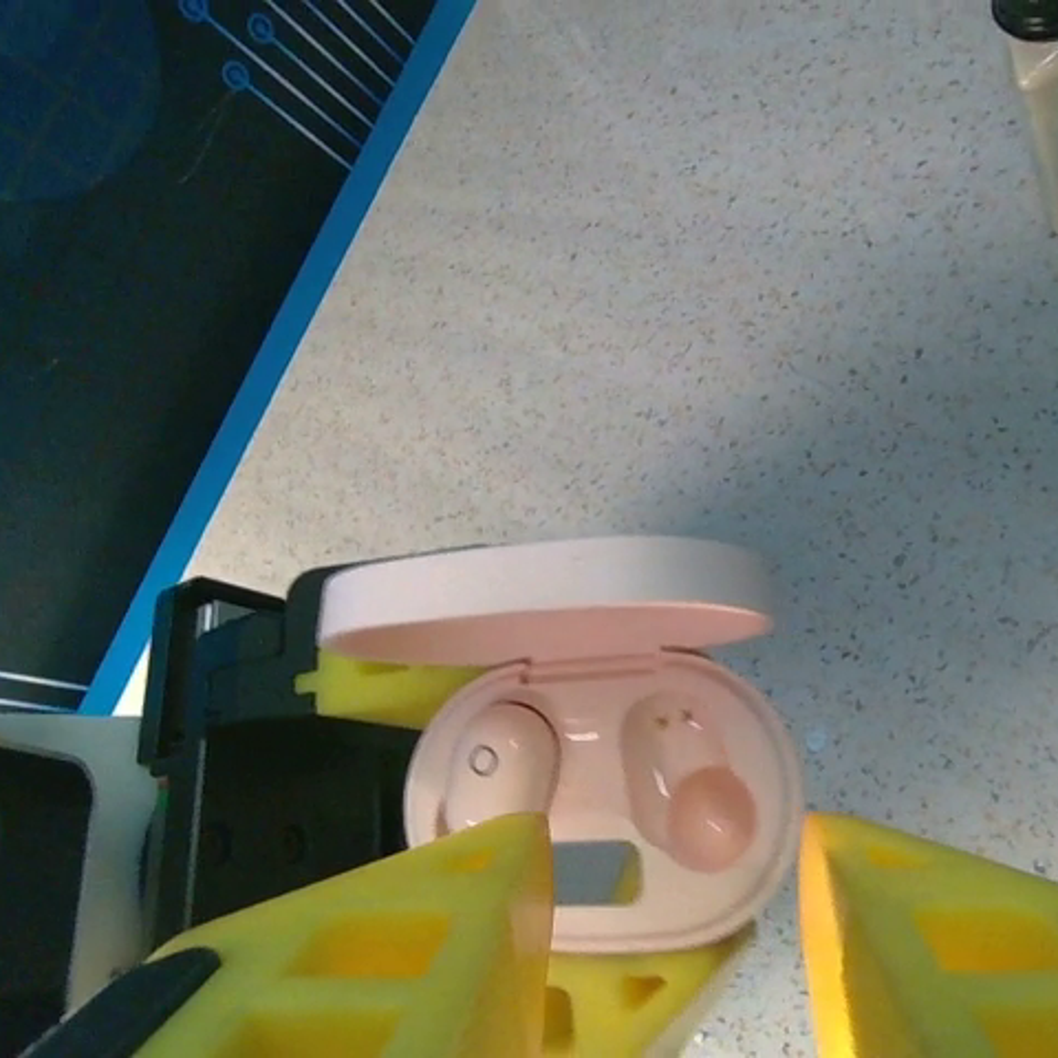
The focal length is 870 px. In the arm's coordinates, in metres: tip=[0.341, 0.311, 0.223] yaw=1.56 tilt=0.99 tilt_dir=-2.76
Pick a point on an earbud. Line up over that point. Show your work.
Earbud: pixel (510, 750)
Going straight down, the gripper lands at: (765, 868)
Error right in the picture ≈ -0.032 m
Error up in the picture ≈ 0.017 m
Picture right, in the arm's axes = (cos(yaw), sin(yaw)) = (cos(1.56), sin(1.56)) = (0.011, 1.000)
Picture up, in the arm's axes = (-sin(yaw), cos(yaw)) = (-1.000, 0.011)
Move = error right × picture right + error up × picture up = -0.032 × (0.011, 1.000) + 0.017 × (-1.000, 0.011) = (-0.017, -0.032) m
New position = tip + move = (0.341, 0.311) + (-0.017, -0.032) = (0.324, 0.279) m
Distance to move = √((-0.017)² + (-0.032)²) = 0.036 m
Already lined up (within 0.02 m)? 0.036 ≥ 0.02, so no
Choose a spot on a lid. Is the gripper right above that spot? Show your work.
Lid: pixel (611, 596)
Going straight down, the gripper lands at: (765, 868)
Error right in the picture ≈ 0.000 m
Error up in the picture ≈ 0.026 m
Picture right, in the arm's axes = (cos(yaw), sin(yaw)) = (cos(1.56), sin(1.56)) = (0.011, 1.000)
Picture up, in the arm's axes = (-sin(yaw), cos(yaw)) = (-1.000, 0.011)
Move = error right × picture right + error up × picture up = 0.000 × (0.011, 1.000) + 0.026 × (-1.000, 0.011) = (-0.026, 0.000) m
New position = tip + move = (0.341, 0.311) + (-0.026, 0.000) = (0.315, 0.311) m
Distance to move = √((-0.026)² + 0.000²) = 0.026 m
Lined up (within 0.02 m)? 0.026 ≥ 0.02, so no
